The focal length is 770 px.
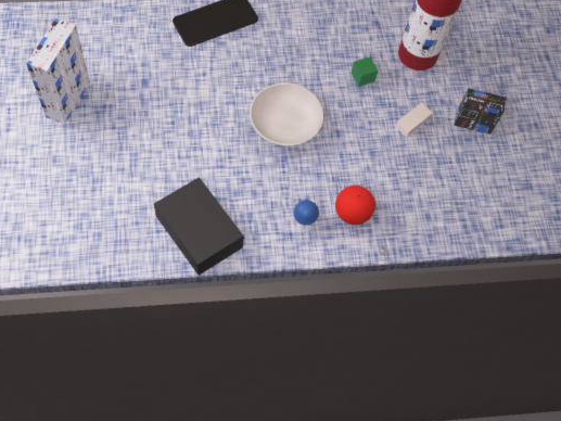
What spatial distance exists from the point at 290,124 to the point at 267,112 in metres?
0.05

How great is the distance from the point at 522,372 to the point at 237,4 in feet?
2.98

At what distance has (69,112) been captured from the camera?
4.458 ft

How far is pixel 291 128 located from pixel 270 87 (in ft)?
0.27

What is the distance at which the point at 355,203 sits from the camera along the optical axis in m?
1.26

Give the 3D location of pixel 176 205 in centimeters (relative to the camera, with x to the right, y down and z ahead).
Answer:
(-16.9, -0.8, 124.8)

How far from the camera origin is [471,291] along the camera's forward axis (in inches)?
41.05

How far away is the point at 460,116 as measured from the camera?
54.60 inches

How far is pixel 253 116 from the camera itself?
1.37 m

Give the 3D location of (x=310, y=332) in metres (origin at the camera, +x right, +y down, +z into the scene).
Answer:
(0.045, 0.181, 1.141)

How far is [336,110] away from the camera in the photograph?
141.2cm

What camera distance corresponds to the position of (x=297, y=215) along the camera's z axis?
127.5 cm

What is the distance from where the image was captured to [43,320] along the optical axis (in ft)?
3.22

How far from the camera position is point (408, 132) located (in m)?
1.38

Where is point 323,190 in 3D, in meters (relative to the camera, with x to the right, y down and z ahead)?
(0.075, -0.035, 1.336)
